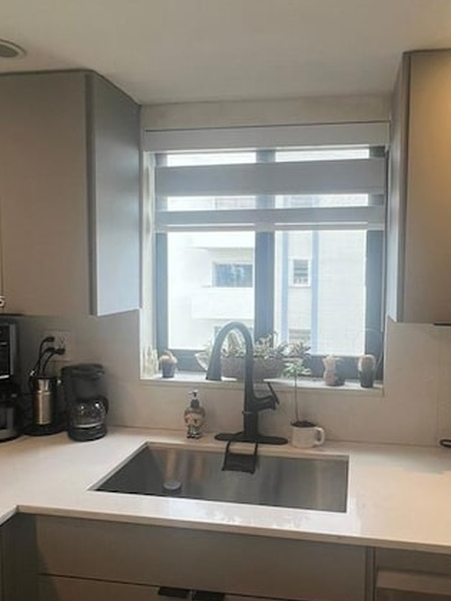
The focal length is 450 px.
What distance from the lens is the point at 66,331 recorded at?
2023 mm

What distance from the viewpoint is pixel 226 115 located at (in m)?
1.84

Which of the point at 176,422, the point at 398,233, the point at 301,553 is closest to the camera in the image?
the point at 301,553

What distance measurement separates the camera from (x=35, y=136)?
5.34ft

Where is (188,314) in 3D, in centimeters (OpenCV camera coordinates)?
(-15, 6, 208)

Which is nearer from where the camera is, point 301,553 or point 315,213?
point 301,553

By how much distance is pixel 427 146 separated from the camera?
1.30m

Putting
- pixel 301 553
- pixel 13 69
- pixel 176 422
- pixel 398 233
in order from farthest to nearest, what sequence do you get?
pixel 176 422 → pixel 13 69 → pixel 398 233 → pixel 301 553

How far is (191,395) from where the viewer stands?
1.89 metres

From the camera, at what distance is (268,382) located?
5.87ft

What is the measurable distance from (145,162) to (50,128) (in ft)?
1.42

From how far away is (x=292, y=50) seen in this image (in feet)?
4.53

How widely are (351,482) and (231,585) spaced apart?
1.51ft

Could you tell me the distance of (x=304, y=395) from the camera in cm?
177

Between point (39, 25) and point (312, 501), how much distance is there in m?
1.74

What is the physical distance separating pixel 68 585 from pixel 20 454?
0.55 m

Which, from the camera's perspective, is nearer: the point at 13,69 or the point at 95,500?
the point at 95,500

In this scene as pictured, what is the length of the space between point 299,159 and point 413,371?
962 millimetres

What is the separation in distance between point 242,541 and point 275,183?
1288 millimetres

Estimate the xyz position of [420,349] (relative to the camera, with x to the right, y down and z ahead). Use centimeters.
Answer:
(75, 19, 164)

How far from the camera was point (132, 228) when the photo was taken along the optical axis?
187 cm

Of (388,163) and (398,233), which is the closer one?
(398,233)

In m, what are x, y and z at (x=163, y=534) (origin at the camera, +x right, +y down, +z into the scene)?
(-0.15, 0.63, 1.24)
